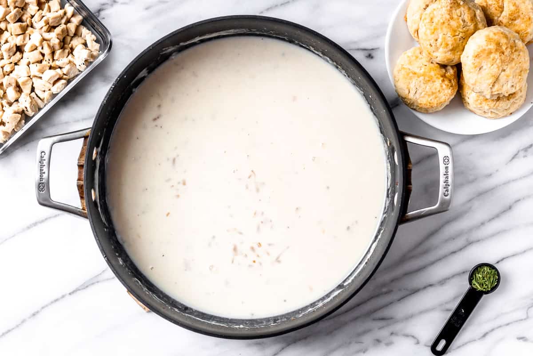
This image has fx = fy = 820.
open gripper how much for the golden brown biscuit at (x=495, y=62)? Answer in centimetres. 6.7 cm, roughly.
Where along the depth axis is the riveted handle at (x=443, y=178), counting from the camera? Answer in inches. 30.6 in, roughly.
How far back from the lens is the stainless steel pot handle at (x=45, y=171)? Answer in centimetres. I'd say 78.8 cm.
